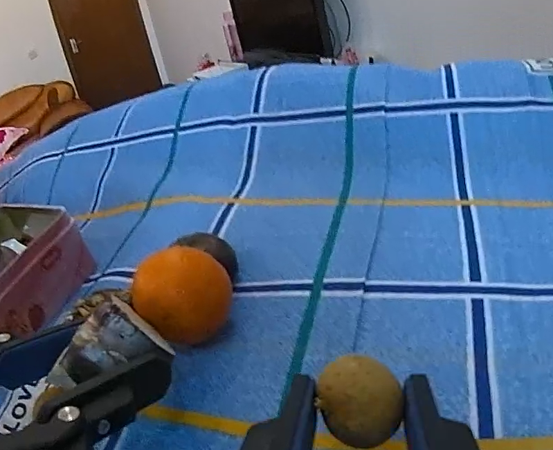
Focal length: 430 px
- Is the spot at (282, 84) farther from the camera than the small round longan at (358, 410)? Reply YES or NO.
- YES
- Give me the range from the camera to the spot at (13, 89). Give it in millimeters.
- 3502 millimeters
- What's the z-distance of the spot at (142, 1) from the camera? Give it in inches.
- 154 inches
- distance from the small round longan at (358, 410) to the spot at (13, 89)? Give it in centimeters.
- 458 centimeters
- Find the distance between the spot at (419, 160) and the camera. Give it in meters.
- 0.27 meters
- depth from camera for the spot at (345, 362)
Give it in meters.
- 0.11 meters
